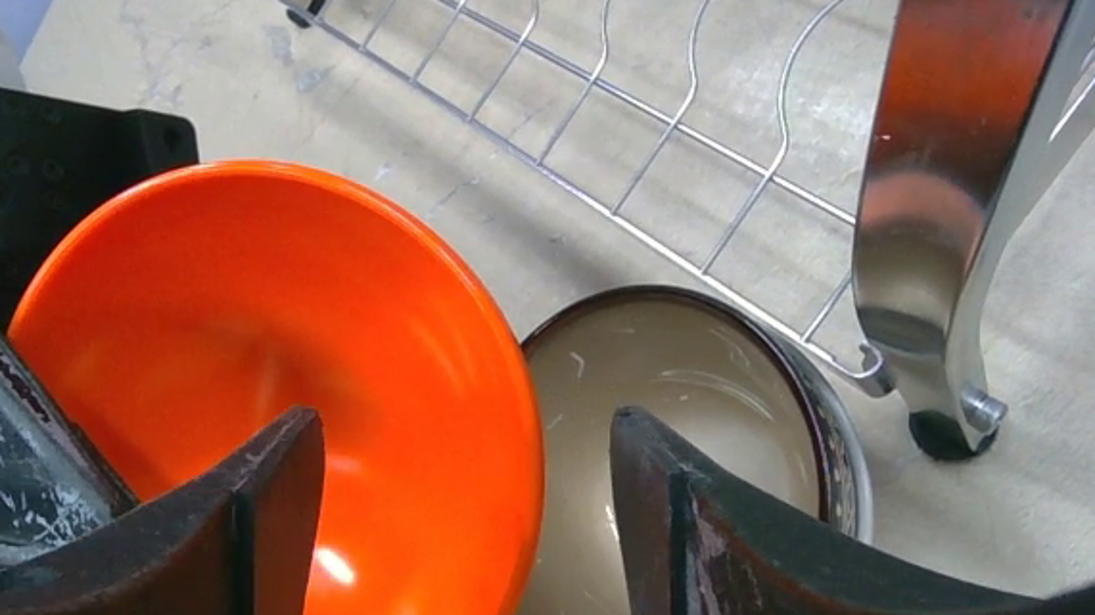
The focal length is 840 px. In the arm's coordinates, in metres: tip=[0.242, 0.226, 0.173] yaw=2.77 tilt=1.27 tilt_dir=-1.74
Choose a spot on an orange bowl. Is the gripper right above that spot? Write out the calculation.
Orange bowl: pixel (248, 294)
Going straight down, the gripper lands at: (478, 424)
Error right in the image ≈ -0.043 m
Error up in the image ≈ 0.030 m
Image right, in the arm's axes = (cos(yaw), sin(yaw)) = (cos(2.77), sin(2.77)) = (-0.932, 0.363)
Image up, in the arm's axes = (-sin(yaw), cos(yaw)) = (-0.363, -0.932)
Move = error right * image right + error up * image up = -0.043 * (-0.932, 0.363) + 0.030 * (-0.363, -0.932) = (0.029, -0.044) m
Target = tip + move = (0.242, 0.226) + (0.029, -0.044) = (0.271, 0.182) m
Length of the move = sqrt(0.029^2 + (-0.044)^2) = 0.053 m
Lined up (within 0.02 m)? 0.053 >= 0.02, so no
